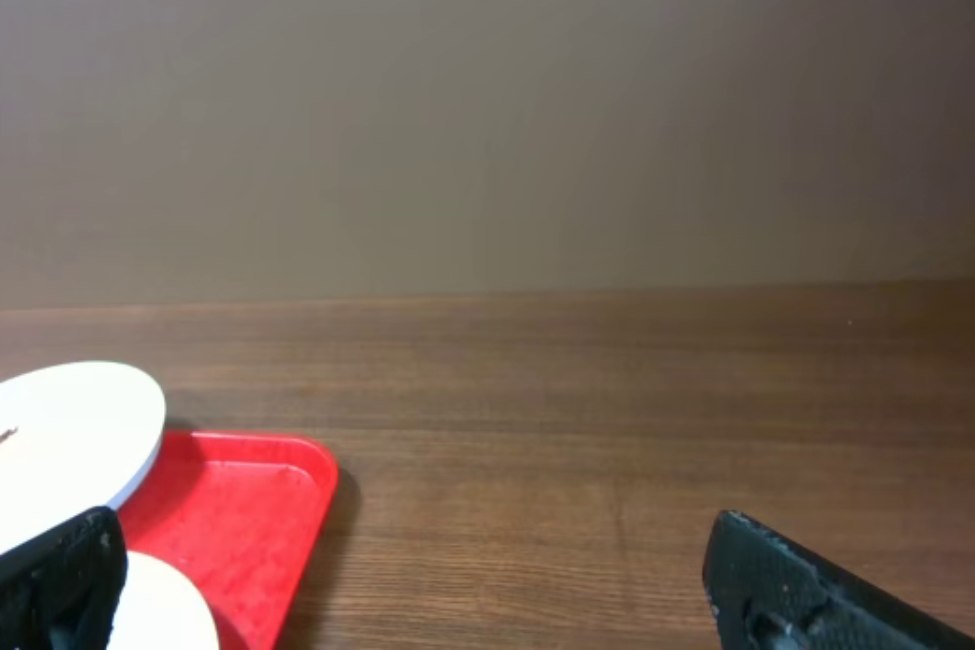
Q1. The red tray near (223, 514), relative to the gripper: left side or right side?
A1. left

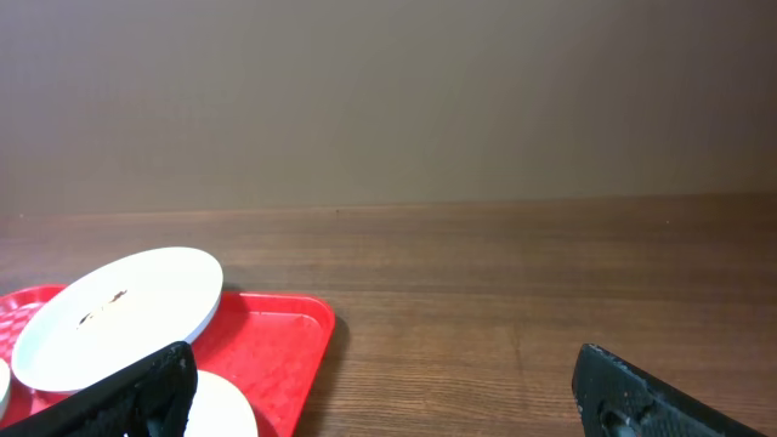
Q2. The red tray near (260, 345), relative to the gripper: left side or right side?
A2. left

